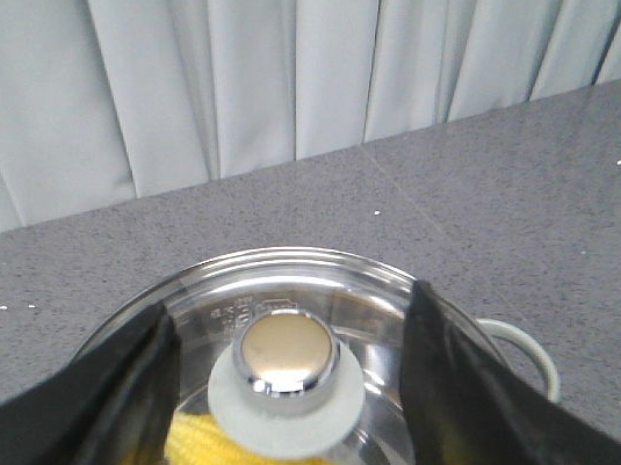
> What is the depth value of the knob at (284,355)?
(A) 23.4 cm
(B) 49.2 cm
A
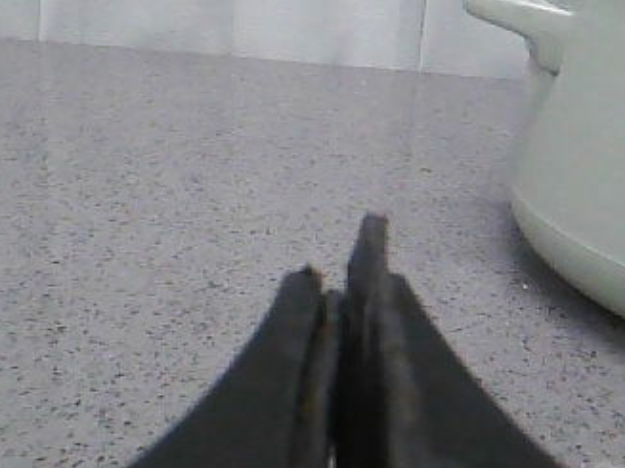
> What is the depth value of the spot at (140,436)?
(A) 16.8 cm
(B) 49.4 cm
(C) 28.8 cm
C
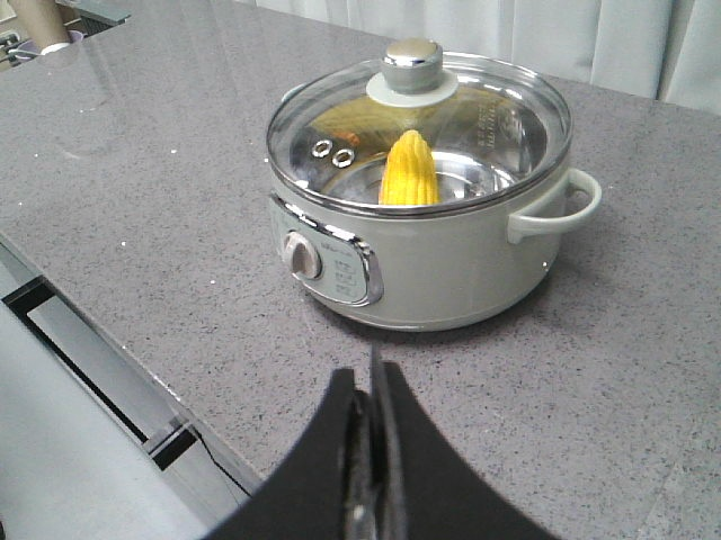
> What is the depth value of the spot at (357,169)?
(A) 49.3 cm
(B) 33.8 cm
A
